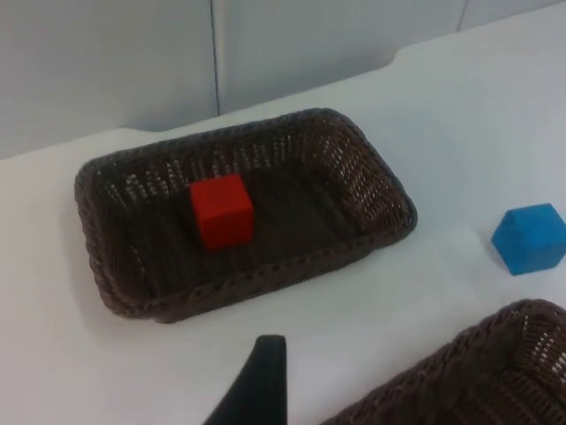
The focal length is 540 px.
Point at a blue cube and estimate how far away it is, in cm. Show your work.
Location: (529, 238)
Opposite edges: (523, 207), (536, 270)
Size in the image = √((536 - 523)² + (270 - 207)²) = 64 px
Actual size ≈ 6.6 cm
Depth = focal length × actual size / size in the image = 540 × 6.6 / 64 = 55.7 cm
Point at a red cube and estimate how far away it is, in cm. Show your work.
Location: (223, 207)
Opposite edges: (216, 179), (231, 244)
Size in the image = √((231 - 216)² + (244 - 179)²) = 67 px
Actual size ≈ 6.5 cm
Depth = focal length × actual size / size in the image = 540 × 6.5 / 67 = 52.4 cm
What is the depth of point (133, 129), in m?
0.662
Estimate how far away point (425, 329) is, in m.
0.507
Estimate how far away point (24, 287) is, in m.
0.512
